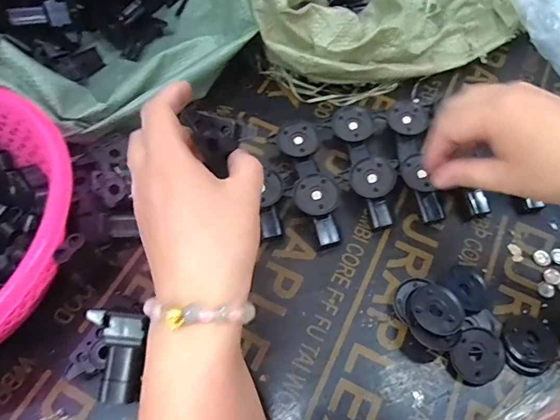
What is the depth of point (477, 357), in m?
0.332
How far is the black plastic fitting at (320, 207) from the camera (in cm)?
39.0
